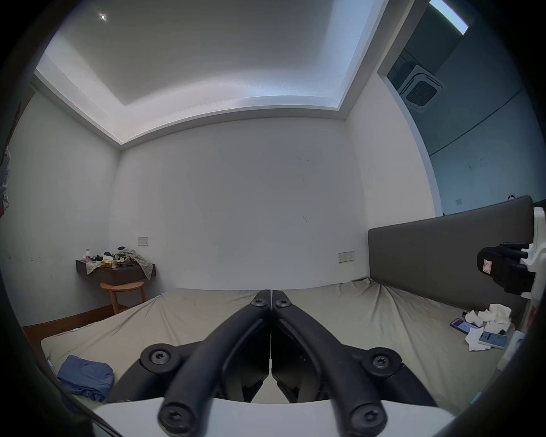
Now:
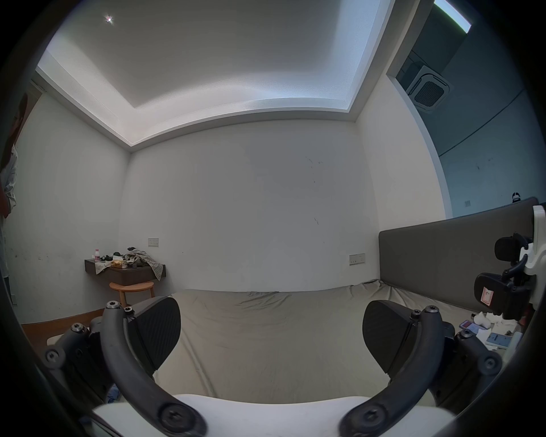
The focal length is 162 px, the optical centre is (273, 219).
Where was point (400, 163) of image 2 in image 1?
[389, 161]
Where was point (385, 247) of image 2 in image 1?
[375, 245]
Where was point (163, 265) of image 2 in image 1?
[153, 264]
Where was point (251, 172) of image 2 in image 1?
[240, 170]
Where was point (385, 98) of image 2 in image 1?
[375, 96]
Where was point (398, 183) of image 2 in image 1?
[387, 181]
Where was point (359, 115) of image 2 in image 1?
[349, 113]
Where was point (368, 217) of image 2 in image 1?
[357, 215]
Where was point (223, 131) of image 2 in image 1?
[212, 128]
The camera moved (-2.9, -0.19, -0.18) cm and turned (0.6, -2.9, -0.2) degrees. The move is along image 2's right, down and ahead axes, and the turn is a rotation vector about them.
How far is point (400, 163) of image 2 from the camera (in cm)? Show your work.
In image 1: (389, 161)
Lens distortion: too large to triangulate
Depth by eye ≈ 104.0 cm
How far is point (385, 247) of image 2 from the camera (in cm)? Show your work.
In image 1: (375, 245)
Lens distortion: too large to triangulate
Depth by eye ≈ 127.1 cm
